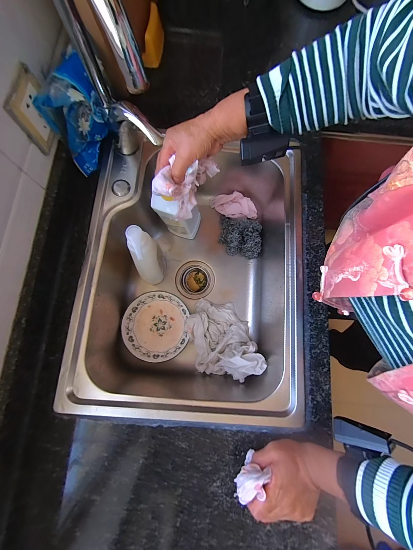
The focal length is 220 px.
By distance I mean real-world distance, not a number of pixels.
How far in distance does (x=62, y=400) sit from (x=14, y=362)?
0.099 m

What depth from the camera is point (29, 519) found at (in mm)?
347

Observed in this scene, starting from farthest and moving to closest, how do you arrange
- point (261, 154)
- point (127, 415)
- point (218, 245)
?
point (218, 245)
point (127, 415)
point (261, 154)

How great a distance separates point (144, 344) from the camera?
573 millimetres

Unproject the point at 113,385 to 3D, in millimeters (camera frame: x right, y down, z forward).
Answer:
(-181, 215, 427)

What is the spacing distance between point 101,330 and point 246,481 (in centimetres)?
36.1

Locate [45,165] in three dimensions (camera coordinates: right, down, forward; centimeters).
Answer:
(-28.3, -19.3, 38.9)

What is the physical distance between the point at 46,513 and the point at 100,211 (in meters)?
0.520

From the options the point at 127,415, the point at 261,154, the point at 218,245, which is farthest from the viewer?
the point at 218,245

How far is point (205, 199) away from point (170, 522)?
2.276ft

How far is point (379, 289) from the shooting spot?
0.643ft

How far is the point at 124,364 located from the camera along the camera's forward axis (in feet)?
1.654

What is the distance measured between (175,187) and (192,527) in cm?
54.8

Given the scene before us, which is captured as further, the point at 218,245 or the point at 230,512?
the point at 218,245

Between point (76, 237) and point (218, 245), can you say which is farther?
point (218, 245)

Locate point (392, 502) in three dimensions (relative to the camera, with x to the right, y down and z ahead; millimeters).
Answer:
(217, 266, 257)

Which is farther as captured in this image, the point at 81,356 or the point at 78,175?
the point at 78,175

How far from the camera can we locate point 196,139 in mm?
333

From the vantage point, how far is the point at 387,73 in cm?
21.9

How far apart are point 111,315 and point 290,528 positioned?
491 mm

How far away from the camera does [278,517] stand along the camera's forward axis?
12.43 inches

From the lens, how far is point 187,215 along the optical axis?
1.504 feet

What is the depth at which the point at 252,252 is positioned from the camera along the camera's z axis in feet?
1.994
